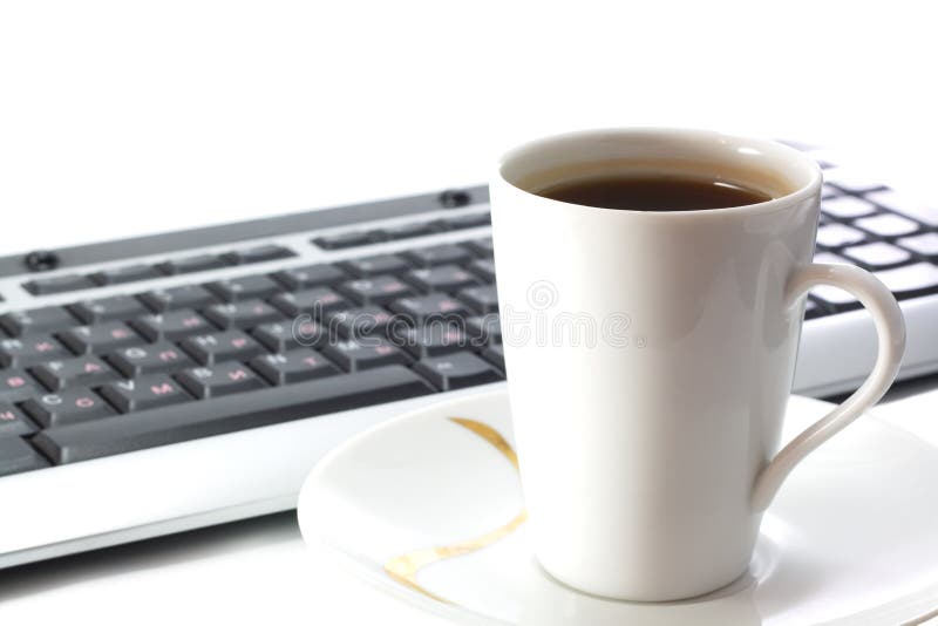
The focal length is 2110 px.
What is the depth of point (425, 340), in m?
0.63
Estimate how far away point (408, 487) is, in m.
0.56
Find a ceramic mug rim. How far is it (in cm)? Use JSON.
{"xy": [675, 136], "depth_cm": 55.7}
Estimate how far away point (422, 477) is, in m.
0.57
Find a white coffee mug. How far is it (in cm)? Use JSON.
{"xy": [663, 354], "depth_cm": 50.6}
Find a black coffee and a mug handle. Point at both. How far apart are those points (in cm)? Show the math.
Black coffee: at (654, 194), depth ≈ 55.4 cm
Mug handle: at (864, 392), depth ≈ 52.0 cm
Offset in the image plane ≈ 7.0 cm
Depth offset = 55.4 - 52.0 = 3.4 cm
Straight-line distance = sqrt(offset in the image plane^2 + depth offset^2) = sqrt(7.0^2 + 3.4^2) = 7.8 cm
